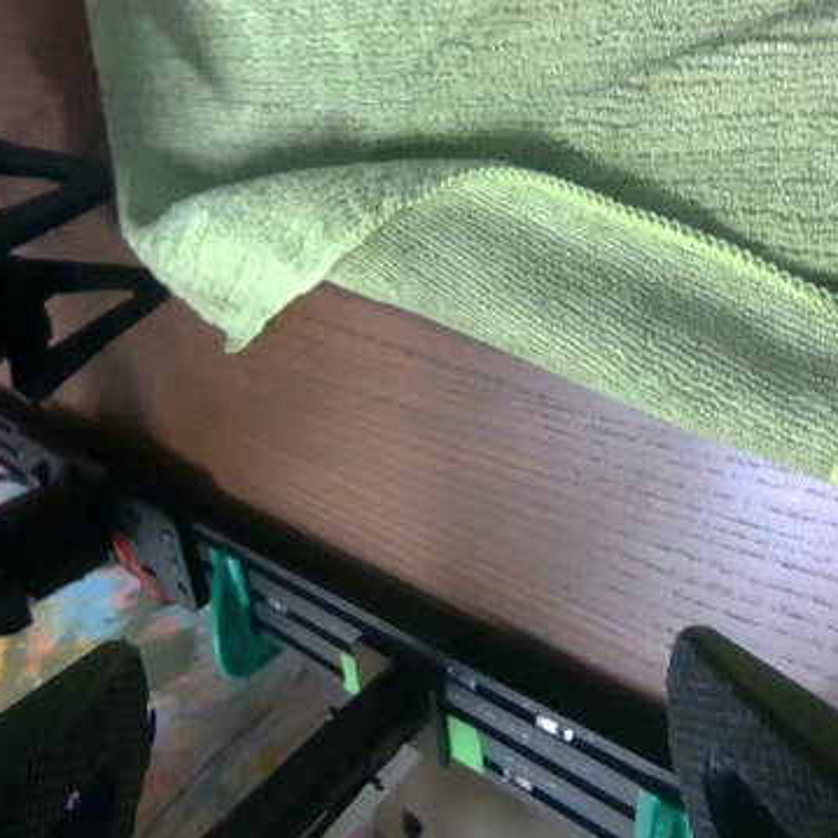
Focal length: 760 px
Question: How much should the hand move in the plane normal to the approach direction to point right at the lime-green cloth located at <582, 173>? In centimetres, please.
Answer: right: 5.0 centimetres, up: 4.6 centimetres

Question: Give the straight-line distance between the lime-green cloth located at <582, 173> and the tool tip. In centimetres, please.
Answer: about 15.4 centimetres

